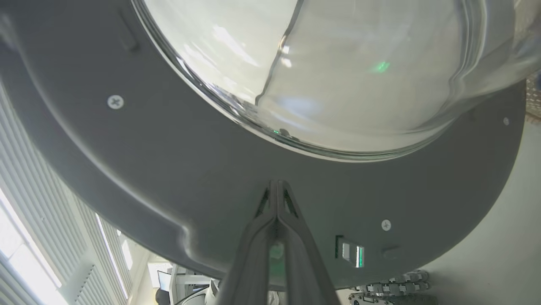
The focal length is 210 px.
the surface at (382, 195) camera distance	12 cm
